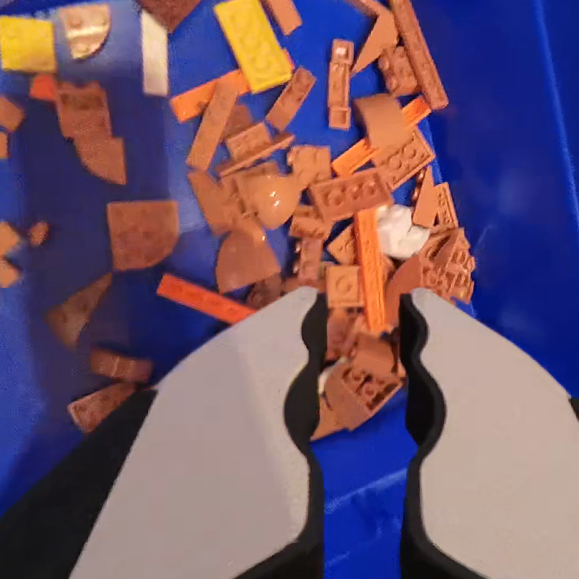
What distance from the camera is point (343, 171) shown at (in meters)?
0.241

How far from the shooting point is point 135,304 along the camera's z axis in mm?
234

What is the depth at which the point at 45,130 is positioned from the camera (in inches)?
8.82

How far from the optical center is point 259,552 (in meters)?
0.068

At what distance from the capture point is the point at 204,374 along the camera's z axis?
101 mm

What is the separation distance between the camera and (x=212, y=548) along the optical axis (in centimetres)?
7.0

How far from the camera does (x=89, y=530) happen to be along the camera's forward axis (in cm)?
7.4
